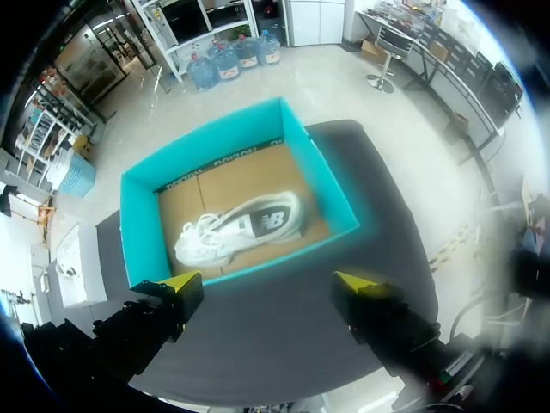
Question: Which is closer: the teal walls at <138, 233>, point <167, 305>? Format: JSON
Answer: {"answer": "point <167, 305>"}

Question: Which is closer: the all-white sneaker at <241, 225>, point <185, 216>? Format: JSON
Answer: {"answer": "all-white sneaker at <241, 225>"}

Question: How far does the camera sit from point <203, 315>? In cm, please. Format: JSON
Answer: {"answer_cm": 36.1}

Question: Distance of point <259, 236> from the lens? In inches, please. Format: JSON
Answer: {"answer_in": 12.4}

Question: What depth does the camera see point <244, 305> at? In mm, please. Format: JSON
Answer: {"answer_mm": 360}

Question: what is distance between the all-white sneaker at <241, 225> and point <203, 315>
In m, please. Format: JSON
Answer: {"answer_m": 0.256}

